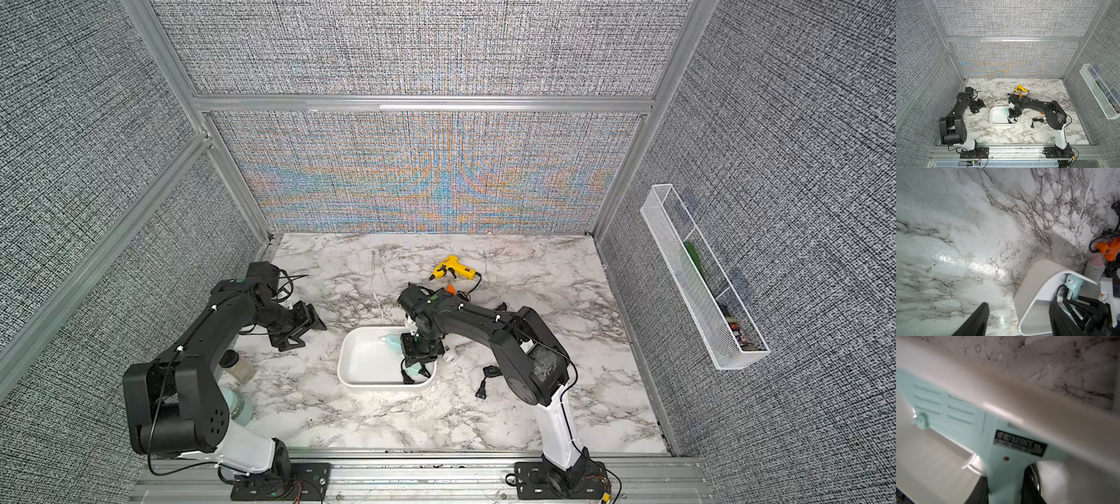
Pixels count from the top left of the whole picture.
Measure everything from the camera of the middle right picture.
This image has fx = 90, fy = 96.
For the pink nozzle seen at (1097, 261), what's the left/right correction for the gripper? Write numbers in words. Twenty-three centimetres to the right
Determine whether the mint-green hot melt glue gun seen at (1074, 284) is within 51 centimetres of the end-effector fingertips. Yes
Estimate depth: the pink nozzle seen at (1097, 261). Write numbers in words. Twenty-seven centimetres
